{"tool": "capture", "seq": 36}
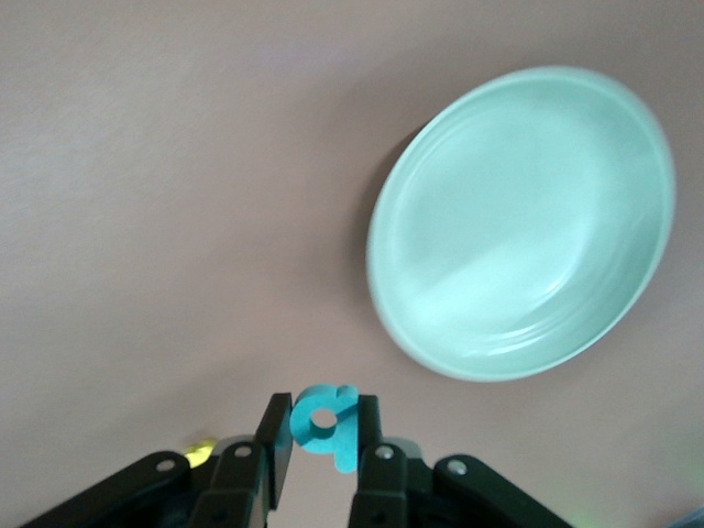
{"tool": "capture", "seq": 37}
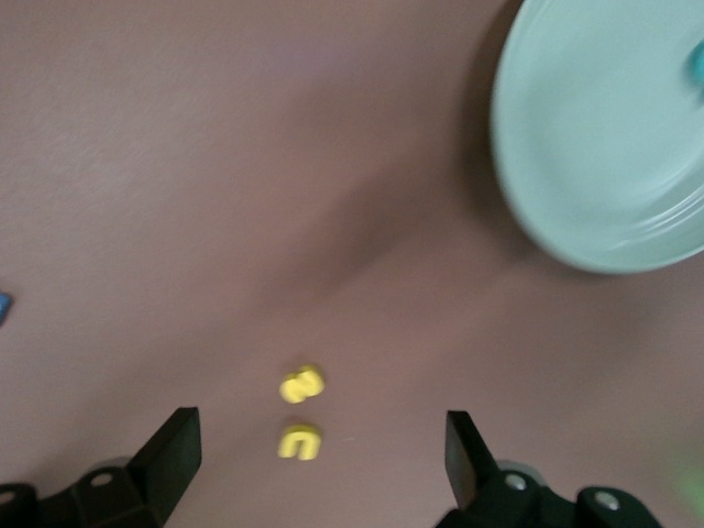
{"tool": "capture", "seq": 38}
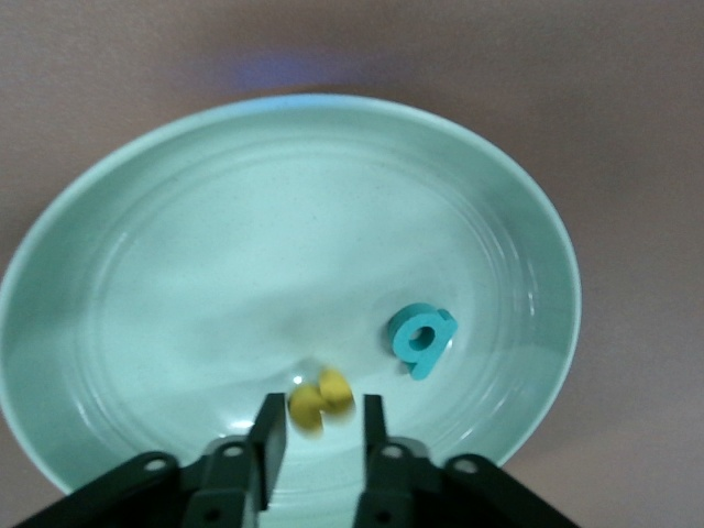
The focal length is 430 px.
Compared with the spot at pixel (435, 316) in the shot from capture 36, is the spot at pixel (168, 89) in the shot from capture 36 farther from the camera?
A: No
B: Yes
A
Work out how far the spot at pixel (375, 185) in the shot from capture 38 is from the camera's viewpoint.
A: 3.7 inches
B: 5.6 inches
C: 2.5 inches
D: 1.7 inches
B
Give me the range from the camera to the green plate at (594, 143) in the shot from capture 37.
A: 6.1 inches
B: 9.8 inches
B
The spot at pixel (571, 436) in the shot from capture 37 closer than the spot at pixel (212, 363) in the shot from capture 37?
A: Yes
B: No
B
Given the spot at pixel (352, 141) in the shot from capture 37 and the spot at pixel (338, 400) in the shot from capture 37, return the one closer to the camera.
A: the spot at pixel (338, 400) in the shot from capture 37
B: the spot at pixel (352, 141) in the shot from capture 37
B
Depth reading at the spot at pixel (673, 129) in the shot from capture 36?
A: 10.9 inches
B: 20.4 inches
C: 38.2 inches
A
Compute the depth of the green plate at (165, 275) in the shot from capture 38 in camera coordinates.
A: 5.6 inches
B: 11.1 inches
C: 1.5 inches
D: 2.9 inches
A
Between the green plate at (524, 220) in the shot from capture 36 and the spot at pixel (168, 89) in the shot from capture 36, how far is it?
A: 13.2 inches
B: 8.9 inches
B
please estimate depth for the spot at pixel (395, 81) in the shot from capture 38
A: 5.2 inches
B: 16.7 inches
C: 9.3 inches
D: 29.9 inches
A
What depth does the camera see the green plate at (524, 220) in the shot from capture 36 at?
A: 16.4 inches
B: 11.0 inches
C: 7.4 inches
B
